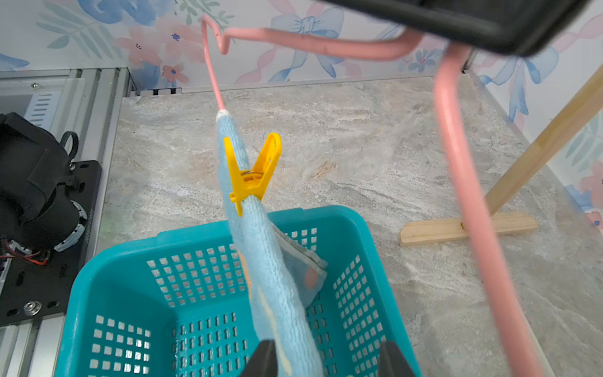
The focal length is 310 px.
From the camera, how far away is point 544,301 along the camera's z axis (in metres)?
0.381

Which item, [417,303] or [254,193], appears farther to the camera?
[417,303]

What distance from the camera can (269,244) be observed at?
158 mm

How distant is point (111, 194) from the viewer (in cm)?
45.2

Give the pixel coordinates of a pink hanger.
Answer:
(480, 239)

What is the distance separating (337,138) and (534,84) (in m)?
0.398

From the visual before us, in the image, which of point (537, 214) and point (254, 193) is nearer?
point (254, 193)

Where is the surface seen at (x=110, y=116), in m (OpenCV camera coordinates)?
(-0.304, -0.110, 0.531)

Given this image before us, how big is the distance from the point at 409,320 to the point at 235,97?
1.473ft

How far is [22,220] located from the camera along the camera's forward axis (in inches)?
13.05

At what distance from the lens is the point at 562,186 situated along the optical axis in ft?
1.609

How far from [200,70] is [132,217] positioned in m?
0.322

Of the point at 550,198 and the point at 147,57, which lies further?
the point at 147,57

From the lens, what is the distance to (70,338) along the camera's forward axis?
25.5cm

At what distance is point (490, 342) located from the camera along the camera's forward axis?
13.89 inches

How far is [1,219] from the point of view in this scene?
31.4 centimetres

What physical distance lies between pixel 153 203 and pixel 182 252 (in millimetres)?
167

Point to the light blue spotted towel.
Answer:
(277, 287)

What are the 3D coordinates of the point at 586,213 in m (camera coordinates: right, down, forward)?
(0.491, 0.041, 0.471)
